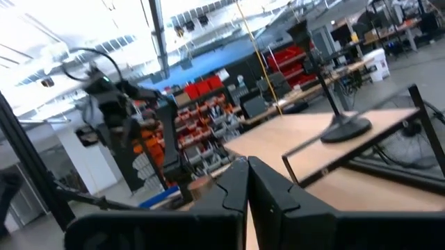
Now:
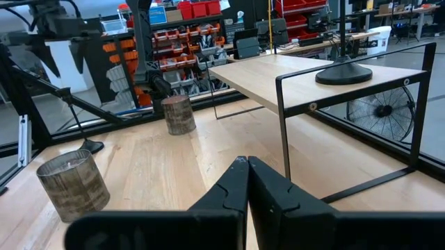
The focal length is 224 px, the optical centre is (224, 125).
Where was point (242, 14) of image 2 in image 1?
[242, 79]
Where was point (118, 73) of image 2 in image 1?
[143, 161]
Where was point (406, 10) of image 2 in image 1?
[391, 31]
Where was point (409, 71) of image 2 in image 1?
[405, 112]
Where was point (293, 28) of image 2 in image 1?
[292, 76]
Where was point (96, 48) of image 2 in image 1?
[120, 143]
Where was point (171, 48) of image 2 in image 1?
[185, 125]
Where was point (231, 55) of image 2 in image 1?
[242, 117]
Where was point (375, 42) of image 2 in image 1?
[374, 66]
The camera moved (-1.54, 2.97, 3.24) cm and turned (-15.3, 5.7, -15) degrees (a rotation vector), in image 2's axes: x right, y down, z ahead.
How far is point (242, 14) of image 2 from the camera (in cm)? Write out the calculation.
Match in image 1: (242, 79)
Lens distortion: small
Without the rotation = (242, 79) rotated by (15.3, -5.7, 15) degrees = (241, 17)
Shift in y = 17 − 14 = 3 px, too small to triangulate
Depth by eye ≈ 465.8 cm
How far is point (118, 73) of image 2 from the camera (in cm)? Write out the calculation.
Match in image 1: (143, 161)
Lens distortion: small
Without the rotation = (143, 161) rotated by (15.3, -5.7, 15) degrees = (117, 75)
Shift in y = 75 − 73 = 2 px, too small to triangulate
Depth by eye ≈ 266.5 cm
